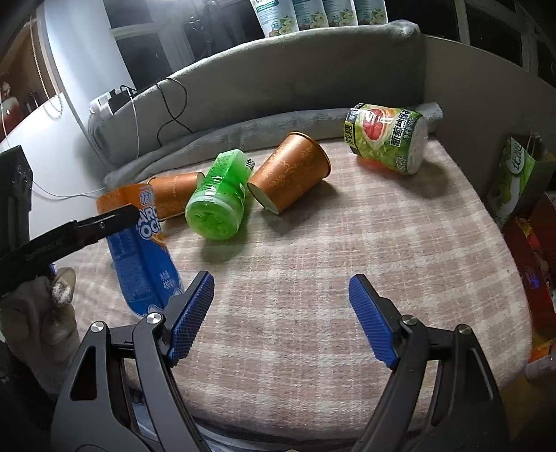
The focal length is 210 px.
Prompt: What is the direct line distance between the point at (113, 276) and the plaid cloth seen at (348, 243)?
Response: 0.344 m

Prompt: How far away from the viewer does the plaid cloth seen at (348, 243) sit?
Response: 0.204 m

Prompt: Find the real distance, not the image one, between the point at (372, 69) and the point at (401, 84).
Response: 0.064 m

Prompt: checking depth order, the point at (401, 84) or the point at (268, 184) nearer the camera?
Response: the point at (268, 184)

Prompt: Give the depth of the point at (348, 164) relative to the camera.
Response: 0.291 m

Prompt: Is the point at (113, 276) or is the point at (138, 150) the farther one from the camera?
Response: the point at (138, 150)

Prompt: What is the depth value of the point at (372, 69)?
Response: 0.277 m

